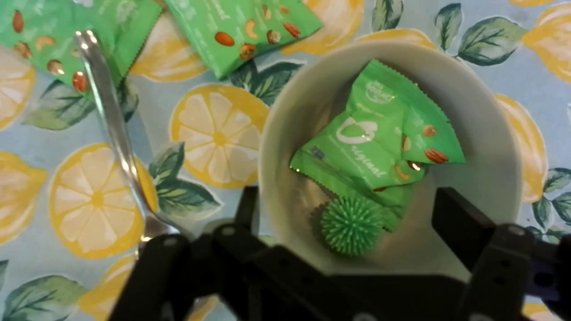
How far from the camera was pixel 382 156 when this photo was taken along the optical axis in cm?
20.7

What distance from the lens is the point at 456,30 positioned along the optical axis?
0.842 ft

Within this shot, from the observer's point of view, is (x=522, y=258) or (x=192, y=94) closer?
(x=522, y=258)

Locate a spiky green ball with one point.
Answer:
(351, 224)

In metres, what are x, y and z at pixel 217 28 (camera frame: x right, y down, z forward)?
(-0.049, -0.094, 0.231)

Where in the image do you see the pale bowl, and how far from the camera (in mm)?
(486, 134), 195 mm

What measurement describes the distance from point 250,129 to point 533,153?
216 mm

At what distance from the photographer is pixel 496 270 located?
0.088 metres

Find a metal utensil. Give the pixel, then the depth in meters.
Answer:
(117, 134), 0.224 meters

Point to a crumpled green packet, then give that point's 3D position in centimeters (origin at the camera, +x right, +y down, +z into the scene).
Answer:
[370,138], at (5.3, -1.4, 20.7)

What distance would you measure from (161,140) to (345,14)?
0.170 metres

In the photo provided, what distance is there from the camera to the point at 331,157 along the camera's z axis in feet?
0.704

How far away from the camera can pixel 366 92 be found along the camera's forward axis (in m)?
0.209

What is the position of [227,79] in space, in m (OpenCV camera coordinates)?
(-0.044, -0.061, 0.243)

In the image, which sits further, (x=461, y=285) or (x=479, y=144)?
(x=479, y=144)

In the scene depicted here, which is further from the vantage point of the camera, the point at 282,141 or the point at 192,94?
the point at 192,94

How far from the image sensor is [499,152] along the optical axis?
0.191 meters

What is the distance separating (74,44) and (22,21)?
0.033m

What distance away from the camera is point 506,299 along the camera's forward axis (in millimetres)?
76

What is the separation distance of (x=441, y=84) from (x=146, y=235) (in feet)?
0.704

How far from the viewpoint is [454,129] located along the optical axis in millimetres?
212
